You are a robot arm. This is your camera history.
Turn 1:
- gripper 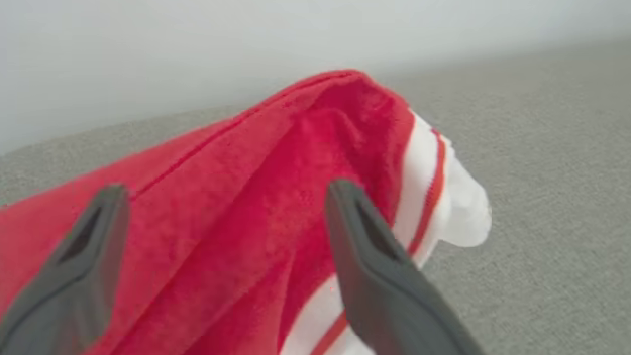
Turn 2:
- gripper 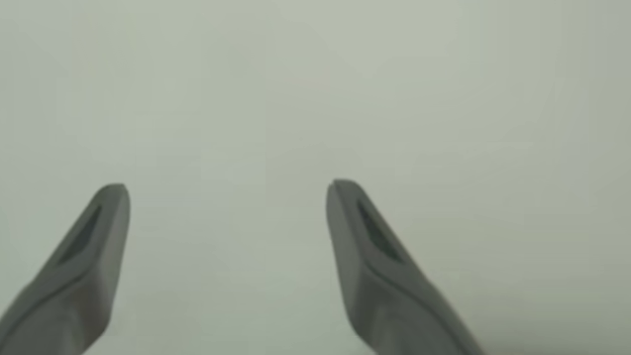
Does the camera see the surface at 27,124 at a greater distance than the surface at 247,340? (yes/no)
no
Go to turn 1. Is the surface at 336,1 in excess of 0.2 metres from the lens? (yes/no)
yes
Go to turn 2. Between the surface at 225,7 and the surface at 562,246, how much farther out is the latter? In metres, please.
0.077
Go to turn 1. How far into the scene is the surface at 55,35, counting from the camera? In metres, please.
0.297
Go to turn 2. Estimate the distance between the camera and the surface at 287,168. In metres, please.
0.373
